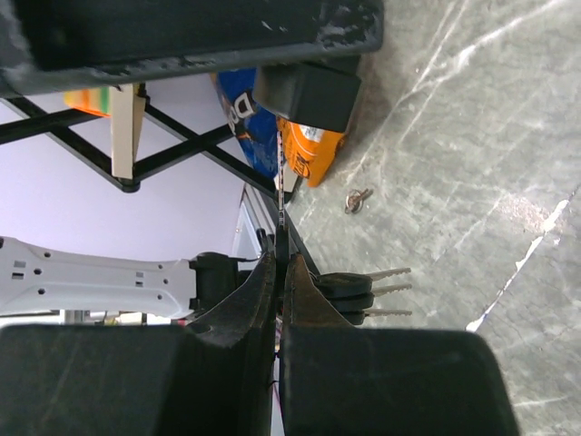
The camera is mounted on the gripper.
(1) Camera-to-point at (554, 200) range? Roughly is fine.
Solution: 19 cm
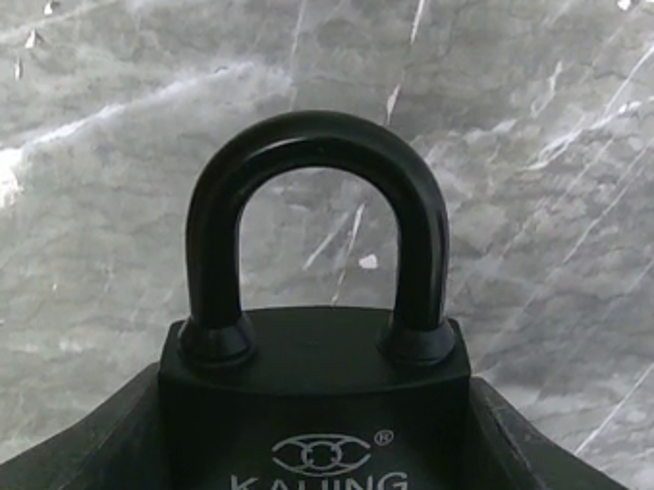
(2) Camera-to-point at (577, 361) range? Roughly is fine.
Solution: 31 cm
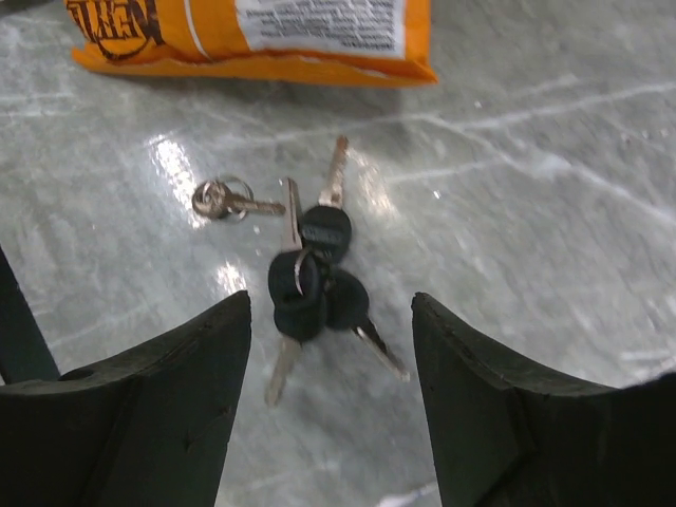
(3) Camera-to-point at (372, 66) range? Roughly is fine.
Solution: 16 cm
